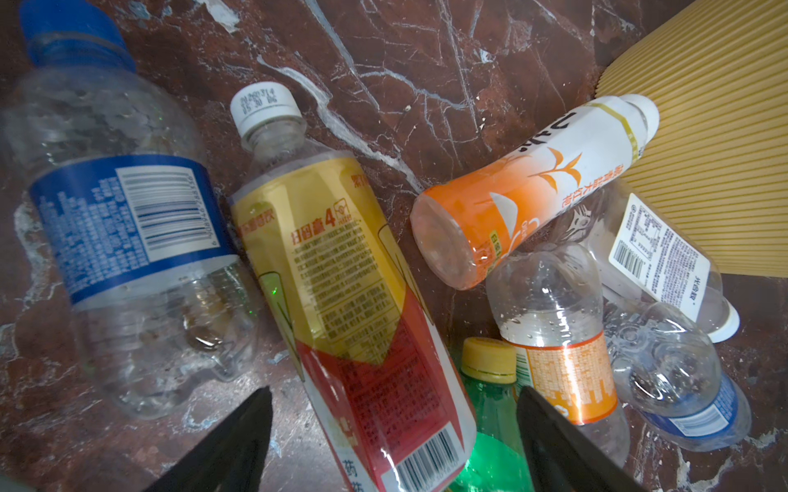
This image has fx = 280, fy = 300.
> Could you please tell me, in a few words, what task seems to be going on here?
Picking up plastic bottles
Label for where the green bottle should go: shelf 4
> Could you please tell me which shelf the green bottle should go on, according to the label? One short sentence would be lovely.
The green bottle should go on shelf 4.
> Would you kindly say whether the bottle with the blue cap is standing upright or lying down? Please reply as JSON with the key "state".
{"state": "lying down"}
> which direction should the robot hand go, and how much, to face the plastic bottles at column 349, row 298 straight on
A rough figure will do.
0.02 m to the left, then 0.02 m up
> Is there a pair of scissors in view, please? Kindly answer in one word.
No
> What's the distance to the plastic bottles at column 349, row 298 from the camera position? A rough figure will do.
Around 0.11 m
